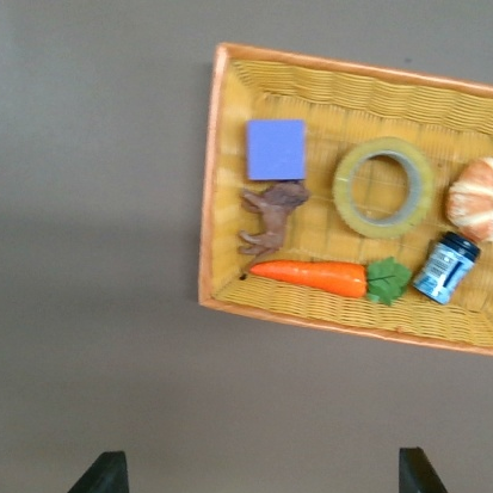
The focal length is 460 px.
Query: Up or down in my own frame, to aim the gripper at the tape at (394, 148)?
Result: up
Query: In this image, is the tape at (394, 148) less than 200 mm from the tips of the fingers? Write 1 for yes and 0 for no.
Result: 0
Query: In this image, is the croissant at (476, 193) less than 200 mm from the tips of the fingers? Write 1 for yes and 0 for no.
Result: 0
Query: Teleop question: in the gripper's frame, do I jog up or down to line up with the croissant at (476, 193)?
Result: up
